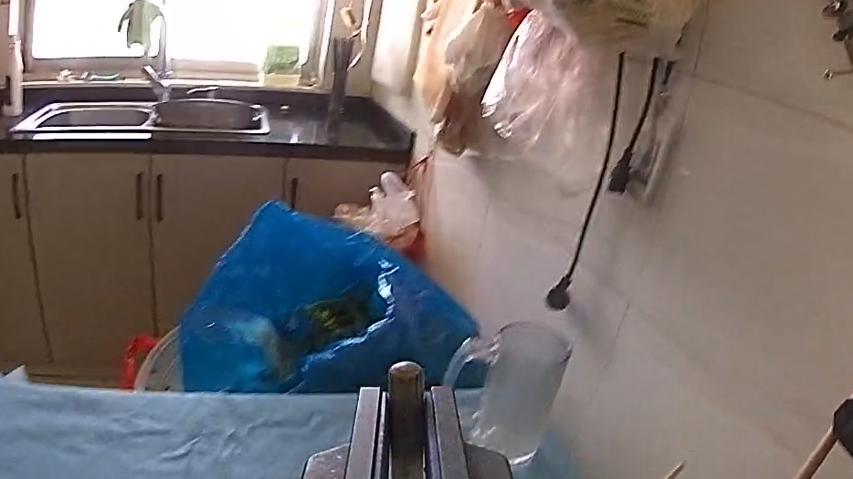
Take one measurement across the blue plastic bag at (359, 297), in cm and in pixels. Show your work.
Physical span ≈ 40.6 cm
Edge pixels: (198, 296), (452, 299)
Span in pixels = sqrt((452 - 198)^2 + (299 - 296)^2) = 254 px
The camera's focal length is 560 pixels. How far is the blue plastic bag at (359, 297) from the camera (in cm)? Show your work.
Depth = focal length * physical span / span in pixels = 560 * 40.6 / 254 = 89.5 cm
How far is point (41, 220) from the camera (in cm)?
131.2
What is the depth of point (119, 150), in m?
1.309
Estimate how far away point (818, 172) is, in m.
0.418
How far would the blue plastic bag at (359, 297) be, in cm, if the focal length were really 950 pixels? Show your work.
Depth = focal length * physical span / span in pixels = 950 * 40.6 / 254 = 151.9 cm
